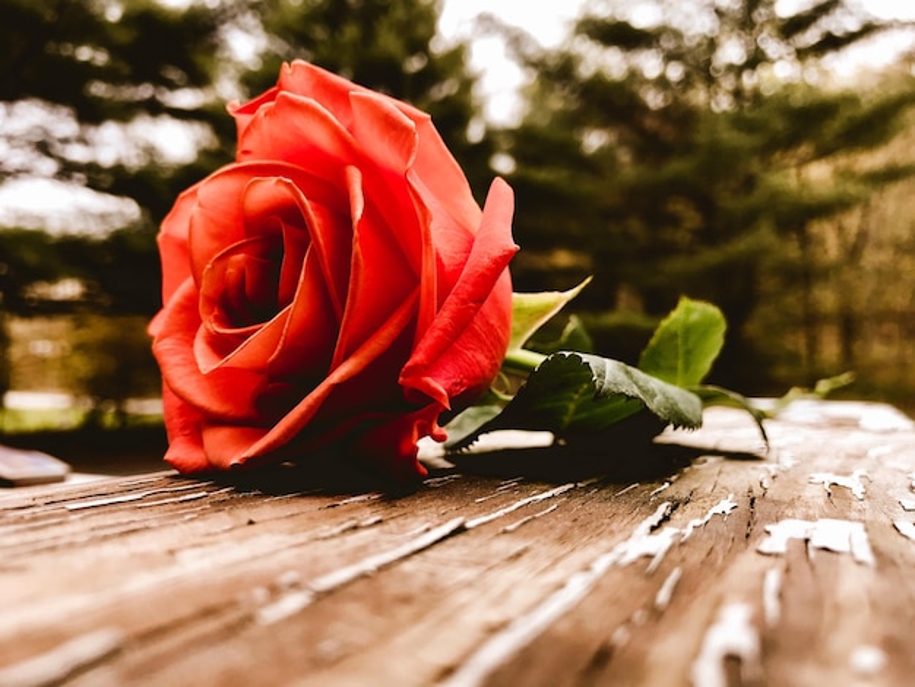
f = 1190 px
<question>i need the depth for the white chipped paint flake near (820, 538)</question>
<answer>I'd estimate 0.217m.</answer>
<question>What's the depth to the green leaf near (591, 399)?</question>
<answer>It's 0.296m away.</answer>
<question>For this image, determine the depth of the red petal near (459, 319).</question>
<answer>Its depth is about 0.245m.</answer>
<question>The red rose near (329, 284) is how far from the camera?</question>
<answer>Its depth is about 0.251m.</answer>
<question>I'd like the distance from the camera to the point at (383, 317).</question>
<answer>Looks like 0.253m.</answer>
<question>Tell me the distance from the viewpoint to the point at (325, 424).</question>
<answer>The point at (325, 424) sits about 0.259m away.</answer>
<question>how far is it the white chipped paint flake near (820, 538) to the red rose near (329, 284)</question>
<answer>About 0.110m apart.</answer>
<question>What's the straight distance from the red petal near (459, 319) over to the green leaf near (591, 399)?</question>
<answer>Around 0.064m, point to point.</answer>
